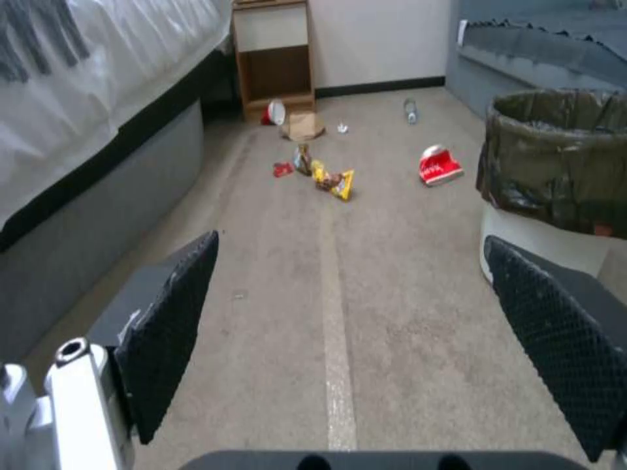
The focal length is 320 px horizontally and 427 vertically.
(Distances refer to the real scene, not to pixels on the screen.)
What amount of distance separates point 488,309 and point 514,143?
0.223 meters

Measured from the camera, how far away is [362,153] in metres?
1.233

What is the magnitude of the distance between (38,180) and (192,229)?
39.2 cm

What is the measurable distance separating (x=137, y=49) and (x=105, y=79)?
168mm

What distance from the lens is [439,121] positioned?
1.444m

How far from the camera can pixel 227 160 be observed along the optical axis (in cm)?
128.0

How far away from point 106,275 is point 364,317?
61.6 centimetres

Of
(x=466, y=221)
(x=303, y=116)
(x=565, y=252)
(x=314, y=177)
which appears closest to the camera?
(x=565, y=252)

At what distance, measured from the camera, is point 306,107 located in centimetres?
168.9

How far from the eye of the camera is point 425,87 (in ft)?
6.309

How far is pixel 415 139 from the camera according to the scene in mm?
1297

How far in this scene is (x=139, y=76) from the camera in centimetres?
78.3

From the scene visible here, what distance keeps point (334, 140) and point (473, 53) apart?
27.18 inches

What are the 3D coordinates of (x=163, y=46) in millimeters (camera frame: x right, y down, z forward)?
(-423, -408, 900)

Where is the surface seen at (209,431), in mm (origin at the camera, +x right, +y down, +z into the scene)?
(-139, 197, 431)

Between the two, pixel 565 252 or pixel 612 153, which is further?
pixel 565 252

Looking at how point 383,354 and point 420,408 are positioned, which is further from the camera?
point 383,354

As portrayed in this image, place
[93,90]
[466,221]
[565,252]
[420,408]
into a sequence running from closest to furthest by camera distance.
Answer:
[420,408] < [565,252] < [93,90] < [466,221]

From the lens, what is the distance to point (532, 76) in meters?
1.004

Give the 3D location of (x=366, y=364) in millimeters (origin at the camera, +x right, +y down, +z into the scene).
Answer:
(86, 151, 508)

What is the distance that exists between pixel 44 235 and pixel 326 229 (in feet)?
1.951

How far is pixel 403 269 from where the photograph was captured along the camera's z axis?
2.305ft
